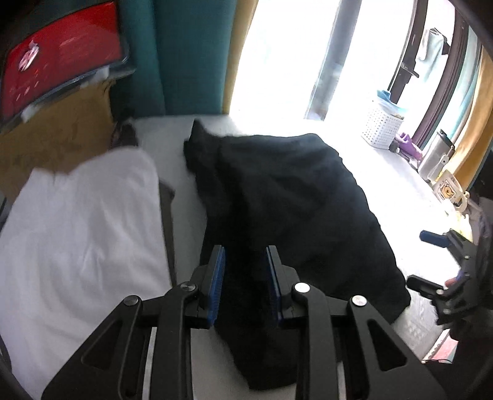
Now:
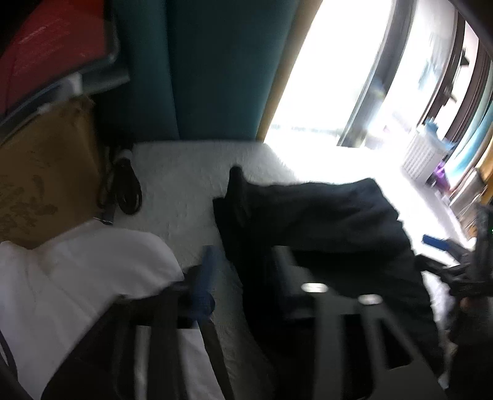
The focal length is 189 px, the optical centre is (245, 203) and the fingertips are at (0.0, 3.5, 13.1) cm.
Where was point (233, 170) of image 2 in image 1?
[195, 122]
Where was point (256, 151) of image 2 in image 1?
[220, 119]
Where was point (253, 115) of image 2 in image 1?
[216, 92]
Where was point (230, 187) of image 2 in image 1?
[193, 133]
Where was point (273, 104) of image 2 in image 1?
[230, 81]
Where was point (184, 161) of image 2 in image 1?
[169, 127]
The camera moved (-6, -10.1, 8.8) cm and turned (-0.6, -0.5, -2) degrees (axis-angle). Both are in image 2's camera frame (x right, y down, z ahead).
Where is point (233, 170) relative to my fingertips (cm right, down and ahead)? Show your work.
In image 1: (195, 122)
Lens distortion: too large to triangulate
Depth by eye ≈ 20.0 cm
Right of the camera = (x − centre x) × depth / focal length = (233 − 245) × 20.0 / 189 = -1.3 cm
Down from the camera = (y − centre y) × depth / focal length = (170 − 203) × 20.0 / 189 = -3.5 cm
From the fingertips = (right, down, depth) − fingertips = (-1.3, -3.5, 20.0) − (0.0, 3.5, 13.1) = (-1.3, -7.0, 6.9) cm
Would the fingertips close on that exact spot? no
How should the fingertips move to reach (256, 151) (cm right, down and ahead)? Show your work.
In image 1: (220, 119)
Lens distortion: too large to triangulate
Depth by eye ≈ 27.3 cm
Right of the camera ≈ 1.7 cm
Down from the camera ≈ -7.8 cm
From the fingertips = (right, down, depth) − fingertips = (1.7, -7.8, 27.3) − (0.0, 3.5, 13.1) = (1.7, -11.3, 14.2) cm
Would the fingertips close on that exact spot? no
